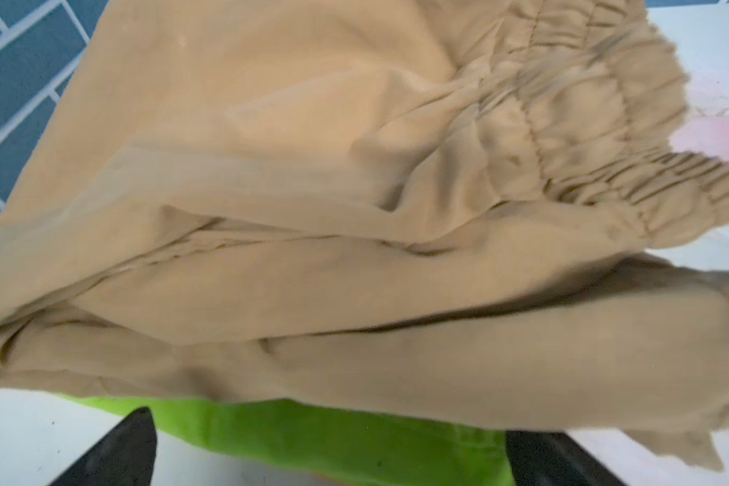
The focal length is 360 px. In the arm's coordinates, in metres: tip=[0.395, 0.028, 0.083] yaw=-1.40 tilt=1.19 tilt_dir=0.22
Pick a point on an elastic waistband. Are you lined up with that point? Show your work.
Elastic waistband: pixel (605, 96)
Where the gripper would land, going straight down: (346, 459)
Offset right in the image ≈ 0.068 m
Offset up in the image ≈ 0.045 m
Image right, in the arm's axes = (cos(yaw), sin(yaw)) = (cos(-1.40), sin(-1.40)) = (0.170, -0.985)
Image up, in the arm's axes = (-sin(yaw), cos(yaw)) = (0.985, 0.170)
Move = offset right × image right + offset up × image up = 0.068 × (0.170, -0.985) + 0.045 × (0.985, 0.170) = (0.056, -0.059) m
New position = tip + move = (0.395, 0.028) + (0.056, -0.059) = (0.451, -0.031) m
Distance to move = √(0.056² + (-0.059)²) = 0.081 m
Lined up (within 0.02 m)? 0.081 ≥ 0.02, so no
